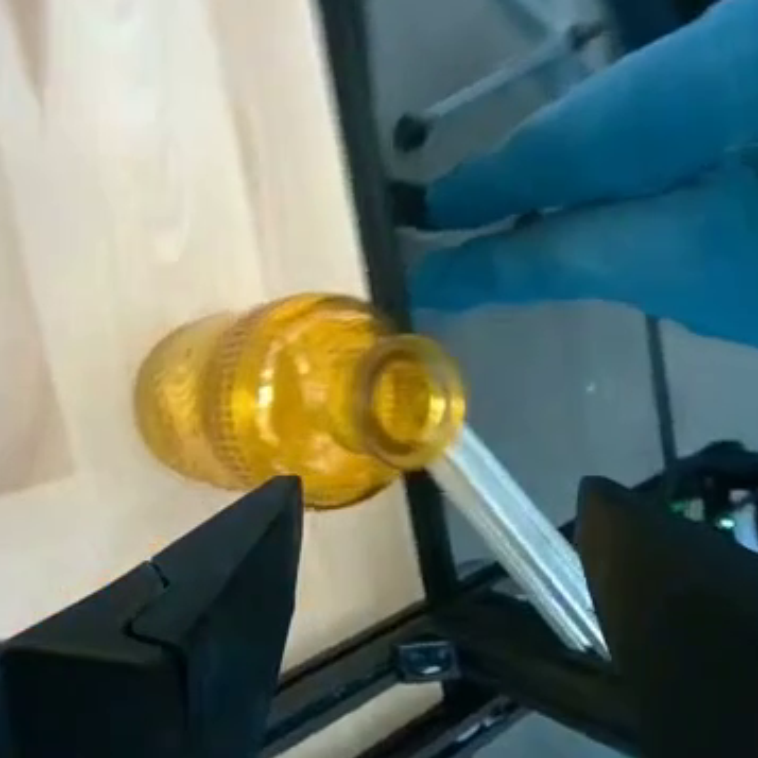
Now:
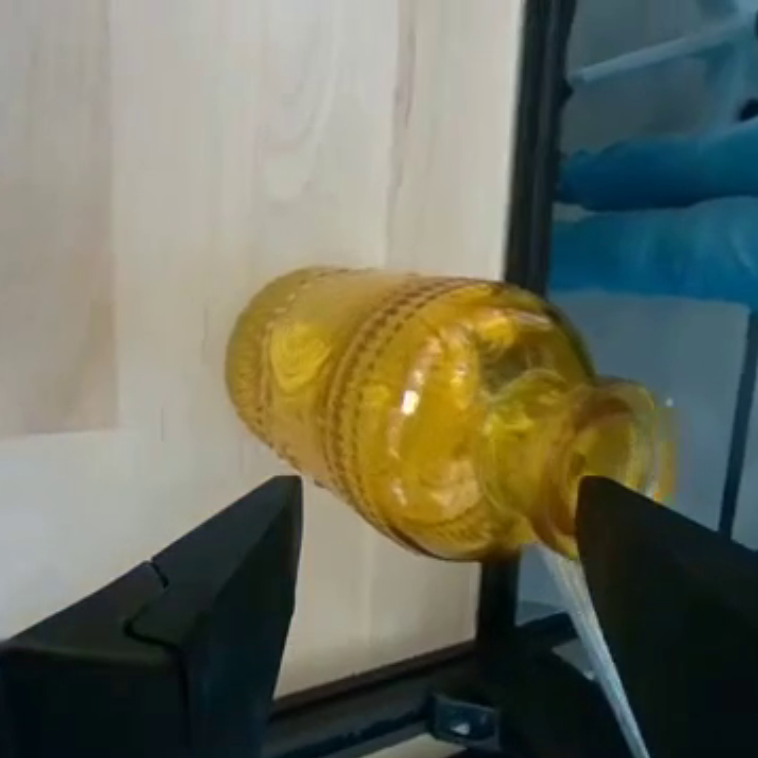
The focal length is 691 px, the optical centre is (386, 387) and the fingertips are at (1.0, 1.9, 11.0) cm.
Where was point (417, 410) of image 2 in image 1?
[274, 401]
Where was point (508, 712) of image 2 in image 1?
[461, 644]
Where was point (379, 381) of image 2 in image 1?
[239, 386]
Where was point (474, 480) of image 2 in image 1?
[335, 443]
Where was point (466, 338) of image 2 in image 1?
[298, 336]
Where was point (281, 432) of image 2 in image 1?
[188, 451]
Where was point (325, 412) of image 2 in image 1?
[211, 426]
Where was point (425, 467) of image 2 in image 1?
[296, 445]
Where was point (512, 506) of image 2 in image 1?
[358, 450]
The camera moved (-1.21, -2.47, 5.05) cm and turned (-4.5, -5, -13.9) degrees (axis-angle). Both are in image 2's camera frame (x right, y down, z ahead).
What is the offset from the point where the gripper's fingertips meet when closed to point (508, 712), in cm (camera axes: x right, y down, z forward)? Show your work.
Match in image 1: (461, 644)
Lens distortion: small
With the camera's turn undone = (461, 644) rotated by (4.5, 5, 13.9) degrees = (463, 604)
Disparity in y = 604 - 712 = -108 px
Pixels from centre = 604 - 387 = 217 px
Depth = (focal length * move down - pixels from centre * move ahead) / disparity = (691 * (-2.47) - 217 * 5.05) / (-108) = (-1706.77 - 1095.85) / (-108) = -2802.62 / (-108) = 26.0 cm
Right of the camera = (x - centre x) * depth / focal length = (508 - 386) * 26.0 / 691 = 4.6 cm
Down from the camera = (y - centre y) * depth / focal length = (712 - 387) * 26.0 / 691 = 12.2 cm
Offset = (right, down, depth) - fingertips = (4.6, 12.2, 26.0) - (1.0, 1.9, 11.0) = (3.6, 10.3, 15.0) cm
Between the fingers? no
